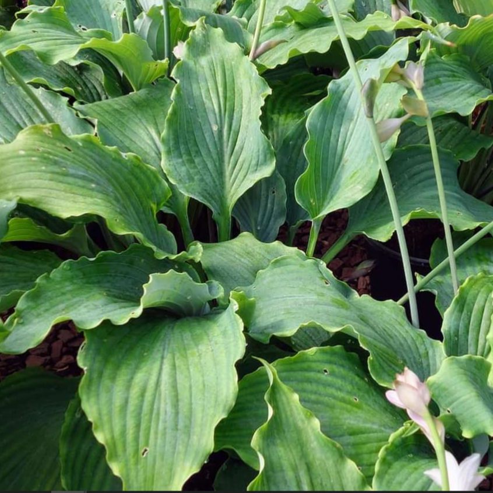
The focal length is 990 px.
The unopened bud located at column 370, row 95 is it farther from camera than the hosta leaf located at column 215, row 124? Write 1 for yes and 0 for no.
0
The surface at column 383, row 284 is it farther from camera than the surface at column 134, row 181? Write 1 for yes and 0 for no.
1
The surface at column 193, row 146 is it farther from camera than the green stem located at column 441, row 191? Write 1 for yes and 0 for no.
1
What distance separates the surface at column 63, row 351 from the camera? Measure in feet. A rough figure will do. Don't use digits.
Four feet
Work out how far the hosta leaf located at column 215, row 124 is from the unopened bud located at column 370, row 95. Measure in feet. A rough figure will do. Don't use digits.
One foot
